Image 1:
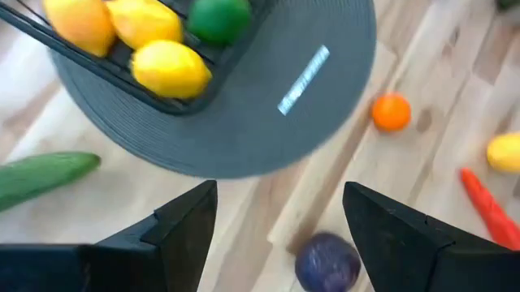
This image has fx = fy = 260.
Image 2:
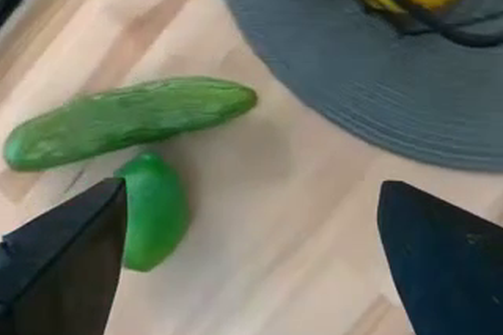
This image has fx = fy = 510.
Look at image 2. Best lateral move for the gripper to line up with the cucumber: left.
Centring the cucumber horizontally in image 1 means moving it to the right.
